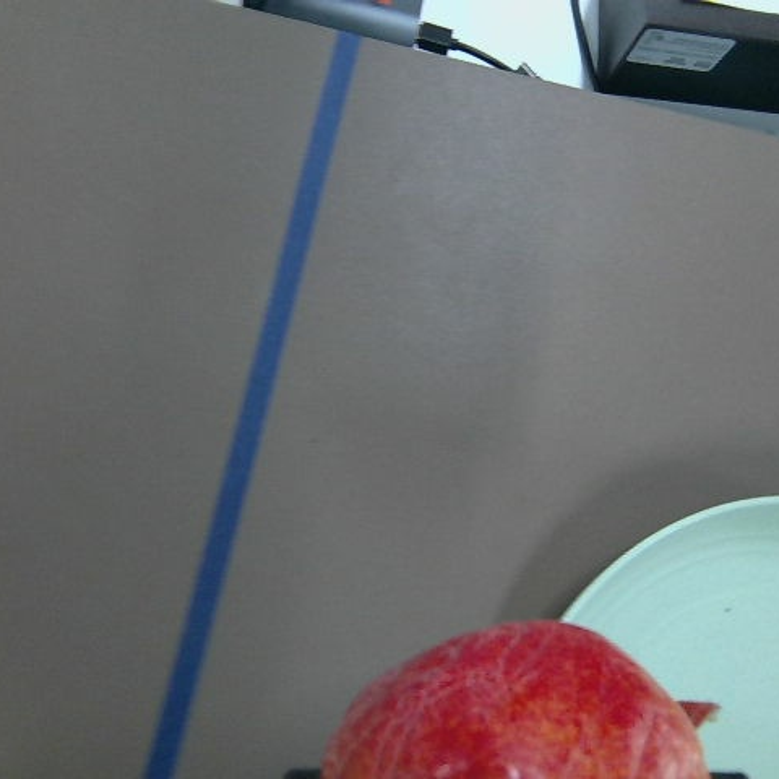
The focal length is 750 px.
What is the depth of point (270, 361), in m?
0.294
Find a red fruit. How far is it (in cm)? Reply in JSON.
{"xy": [541, 698], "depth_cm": 14.1}
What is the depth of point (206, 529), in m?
0.282
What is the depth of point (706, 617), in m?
0.301
